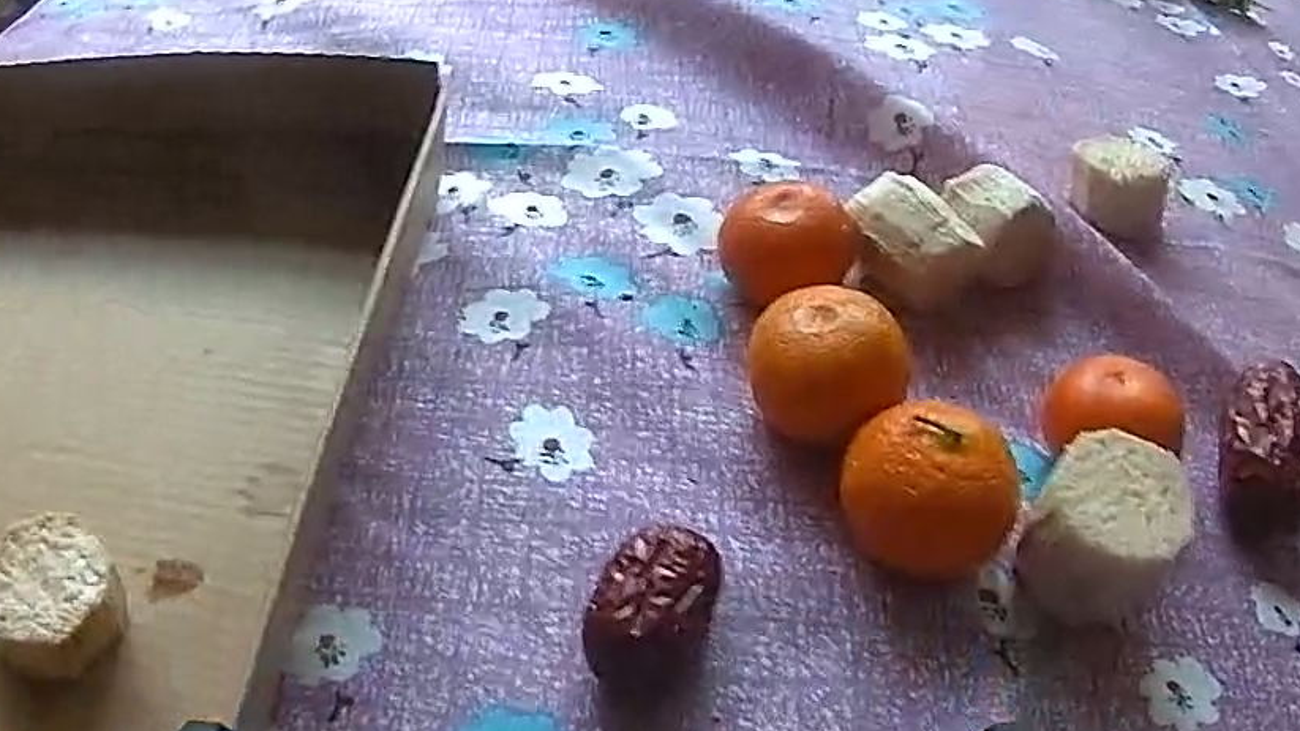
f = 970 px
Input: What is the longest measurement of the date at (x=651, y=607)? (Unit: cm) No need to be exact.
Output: It's about 3 centimeters long.
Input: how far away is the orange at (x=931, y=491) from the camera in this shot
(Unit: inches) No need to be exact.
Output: Somewhere near 7 inches.
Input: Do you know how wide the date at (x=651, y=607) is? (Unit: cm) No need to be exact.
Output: 2 centimeters, roughly.
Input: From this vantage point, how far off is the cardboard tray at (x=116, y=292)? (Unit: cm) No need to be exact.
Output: Roughly 23 centimeters from the viewpoint.
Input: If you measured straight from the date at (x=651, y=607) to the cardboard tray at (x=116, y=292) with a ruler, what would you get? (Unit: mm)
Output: Approximately 167 millimeters.
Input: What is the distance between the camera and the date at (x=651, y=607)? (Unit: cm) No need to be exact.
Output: The depth is 16 centimeters.
